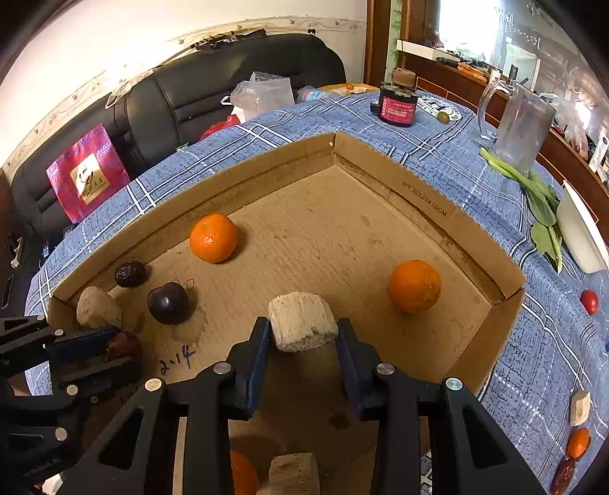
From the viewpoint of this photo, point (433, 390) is 7 cm away.
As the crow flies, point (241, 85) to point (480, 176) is 64 cm.
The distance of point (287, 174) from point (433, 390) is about 19 cm.
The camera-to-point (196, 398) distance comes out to 6 cm.
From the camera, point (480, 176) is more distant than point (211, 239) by 8 cm.
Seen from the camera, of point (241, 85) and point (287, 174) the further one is point (241, 85).
